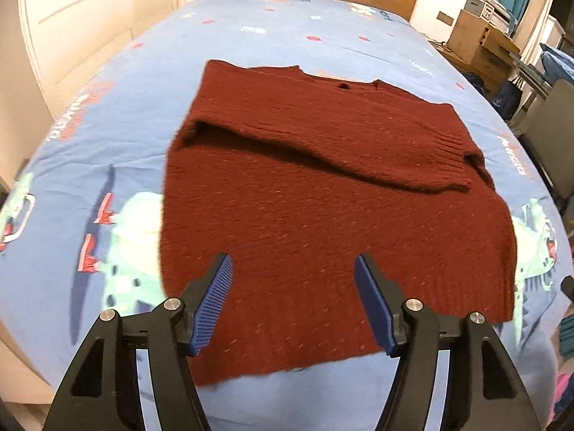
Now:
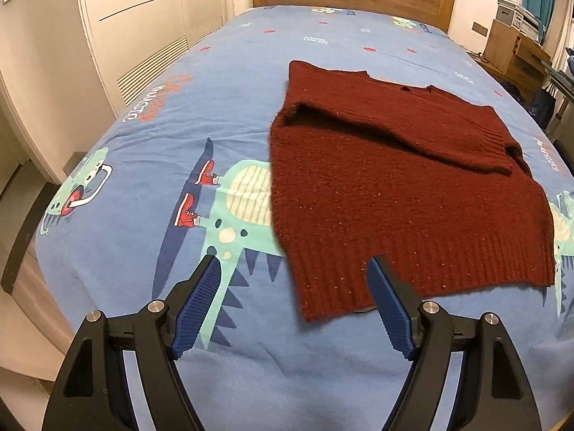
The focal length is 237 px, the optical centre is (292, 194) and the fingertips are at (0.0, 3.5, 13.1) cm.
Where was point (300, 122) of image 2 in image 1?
[202, 141]
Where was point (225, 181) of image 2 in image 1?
[121, 220]
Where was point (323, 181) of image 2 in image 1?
[216, 221]
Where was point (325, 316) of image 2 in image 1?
[219, 381]
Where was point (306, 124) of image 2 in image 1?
[209, 143]
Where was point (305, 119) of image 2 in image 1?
[209, 137]
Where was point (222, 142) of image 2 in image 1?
[124, 169]
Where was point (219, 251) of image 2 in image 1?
[117, 302]
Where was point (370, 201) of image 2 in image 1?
[272, 246]
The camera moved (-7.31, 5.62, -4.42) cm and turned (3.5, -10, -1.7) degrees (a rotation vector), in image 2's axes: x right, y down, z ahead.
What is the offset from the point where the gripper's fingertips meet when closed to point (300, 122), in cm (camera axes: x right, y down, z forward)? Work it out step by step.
In image 1: (202, 141)
Lens distortion: too large to triangulate
Depth by eye ~ 33.9 cm
Right of the camera ~ 1.1 cm
Down from the camera ~ -10.6 cm
Offset = (right, down, depth) - fingertips = (1.1, -10.6, 33.9) - (0.0, 3.5, 13.1) = (1.1, -14.1, 20.8) cm
Between the fingers? no
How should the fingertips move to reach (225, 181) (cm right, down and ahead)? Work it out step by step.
In image 1: (121, 220)
Lens distortion: too large to triangulate
Depth by eye ~ 29.4 cm
Right of the camera ~ -8.7 cm
Down from the camera ~ -1.7 cm
Offset = (right, down, depth) - fingertips = (-8.7, -1.7, 29.4) - (0.0, 3.5, 13.1) = (-8.7, -5.2, 16.3) cm
Between the fingers? no
